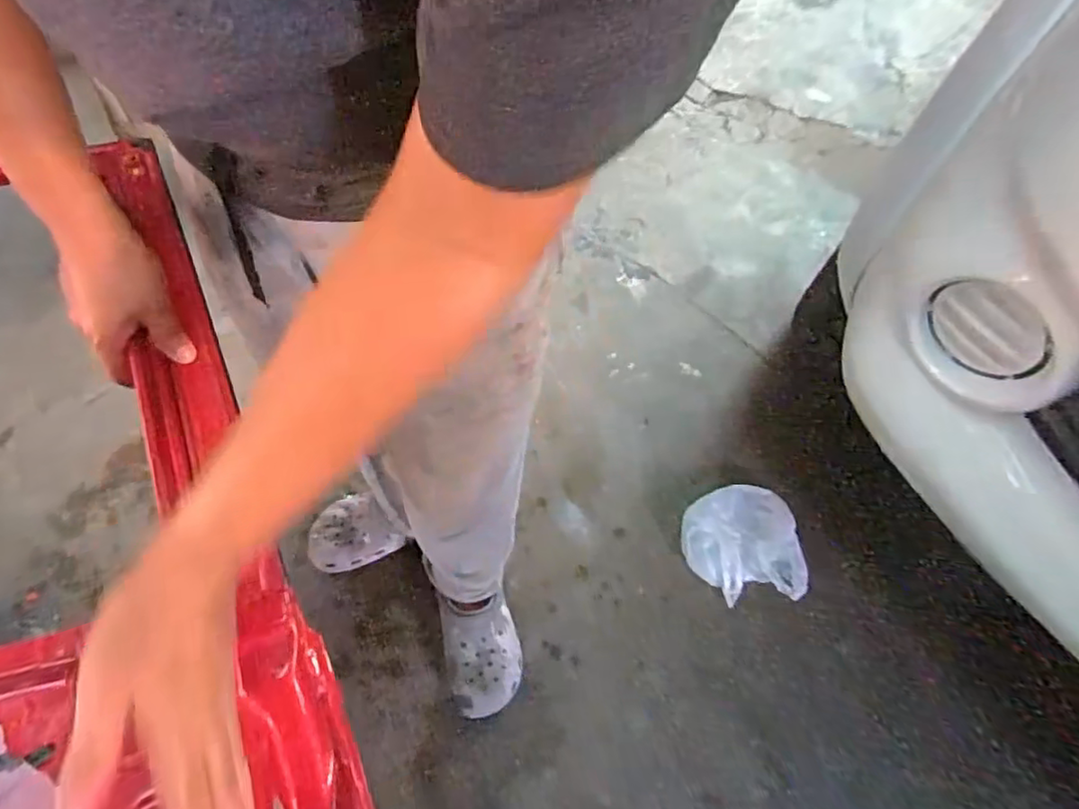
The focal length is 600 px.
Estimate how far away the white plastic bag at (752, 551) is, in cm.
109.3
